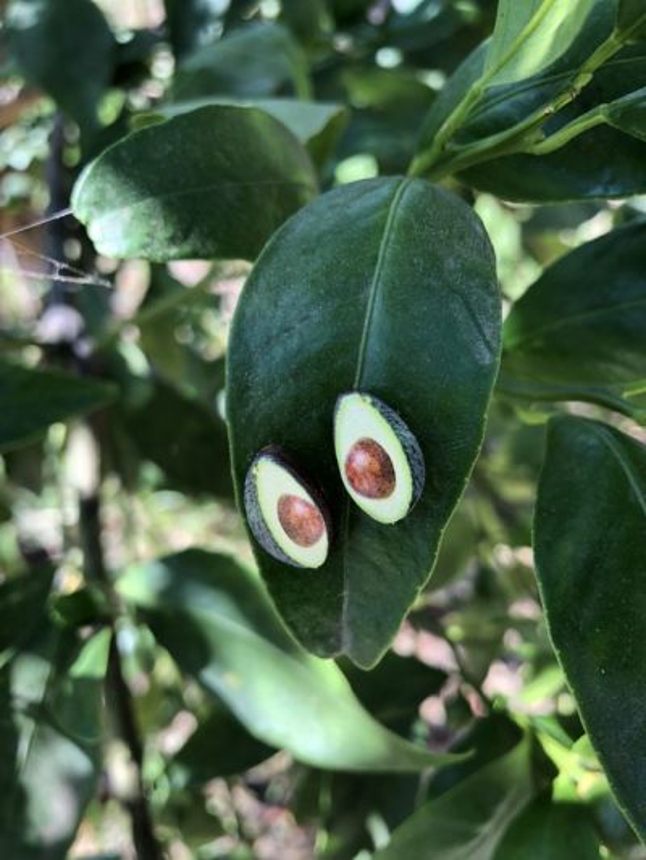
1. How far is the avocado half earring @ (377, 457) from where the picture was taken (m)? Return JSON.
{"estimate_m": 0.231}
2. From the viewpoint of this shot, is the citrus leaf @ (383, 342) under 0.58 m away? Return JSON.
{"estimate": true}
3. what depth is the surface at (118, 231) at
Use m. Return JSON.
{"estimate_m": 0.258}
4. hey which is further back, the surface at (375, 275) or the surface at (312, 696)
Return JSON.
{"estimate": "surface at (312, 696)"}
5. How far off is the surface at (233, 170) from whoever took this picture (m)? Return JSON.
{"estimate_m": 0.275}
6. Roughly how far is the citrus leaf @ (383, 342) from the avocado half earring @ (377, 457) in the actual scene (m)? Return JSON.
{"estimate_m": 0.019}
